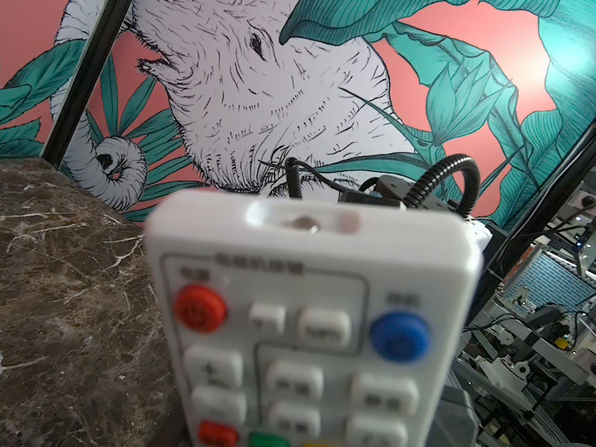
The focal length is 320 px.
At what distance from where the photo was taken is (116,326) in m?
0.49

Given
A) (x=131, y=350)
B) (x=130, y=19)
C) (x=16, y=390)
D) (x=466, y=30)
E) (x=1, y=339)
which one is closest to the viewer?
(x=16, y=390)

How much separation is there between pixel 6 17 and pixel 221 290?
791 mm

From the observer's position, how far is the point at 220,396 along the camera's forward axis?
6.0 cm

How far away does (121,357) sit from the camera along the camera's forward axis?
1.509 feet

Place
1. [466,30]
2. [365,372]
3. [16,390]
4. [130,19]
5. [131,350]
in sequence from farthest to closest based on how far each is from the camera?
[130,19], [466,30], [131,350], [16,390], [365,372]

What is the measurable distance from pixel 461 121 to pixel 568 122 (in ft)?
0.70

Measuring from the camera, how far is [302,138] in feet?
2.39

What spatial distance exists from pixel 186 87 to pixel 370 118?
0.43 metres

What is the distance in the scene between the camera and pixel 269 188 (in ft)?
2.50

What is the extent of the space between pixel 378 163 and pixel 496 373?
3.149 feet

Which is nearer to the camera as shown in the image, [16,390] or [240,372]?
[240,372]

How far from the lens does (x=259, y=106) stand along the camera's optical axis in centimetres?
72.5

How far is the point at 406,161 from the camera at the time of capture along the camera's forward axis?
0.71 metres

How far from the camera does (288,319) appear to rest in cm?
5.0

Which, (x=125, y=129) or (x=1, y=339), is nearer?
(x=1, y=339)

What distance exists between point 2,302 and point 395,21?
79.6 centimetres

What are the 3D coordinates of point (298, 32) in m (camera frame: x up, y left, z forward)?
(0.390, -0.002, 0.680)

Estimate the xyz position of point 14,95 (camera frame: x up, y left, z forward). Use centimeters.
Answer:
(24.4, 57.9, 63.8)

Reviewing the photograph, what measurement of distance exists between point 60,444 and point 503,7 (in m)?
0.94

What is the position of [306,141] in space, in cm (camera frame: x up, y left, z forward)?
(17.7, -1.8, 72.8)

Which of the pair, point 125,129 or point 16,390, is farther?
point 125,129

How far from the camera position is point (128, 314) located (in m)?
0.53
